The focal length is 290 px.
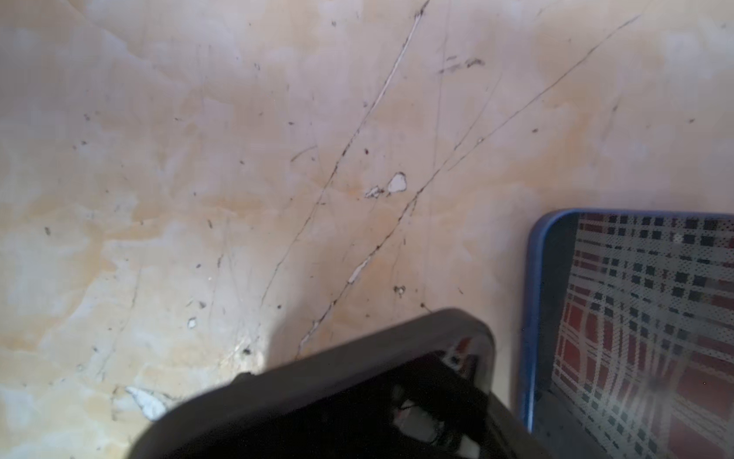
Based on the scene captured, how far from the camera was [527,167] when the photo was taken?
0.350 feet

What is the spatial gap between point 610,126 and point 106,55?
7.20 inches

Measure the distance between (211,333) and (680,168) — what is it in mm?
176

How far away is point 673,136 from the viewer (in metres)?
0.107

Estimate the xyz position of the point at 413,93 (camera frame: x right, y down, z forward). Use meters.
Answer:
(0.016, -0.045, 0.105)

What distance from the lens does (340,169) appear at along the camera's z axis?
10.5 cm

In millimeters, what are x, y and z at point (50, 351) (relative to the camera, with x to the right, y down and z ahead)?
(-119, 43, 105)

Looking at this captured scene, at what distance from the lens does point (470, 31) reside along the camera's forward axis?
105mm

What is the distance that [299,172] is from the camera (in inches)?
4.13

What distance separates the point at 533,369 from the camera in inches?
3.98

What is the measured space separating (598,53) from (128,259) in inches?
7.18

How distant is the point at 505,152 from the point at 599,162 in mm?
33

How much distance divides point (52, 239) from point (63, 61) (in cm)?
6.1

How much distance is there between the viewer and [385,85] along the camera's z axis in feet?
0.344

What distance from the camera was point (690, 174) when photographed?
10.8cm

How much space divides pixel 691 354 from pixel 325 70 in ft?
0.491

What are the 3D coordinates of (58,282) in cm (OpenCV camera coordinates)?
(-11.5, 1.8, 10.4)

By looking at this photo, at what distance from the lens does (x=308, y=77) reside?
0.104 metres
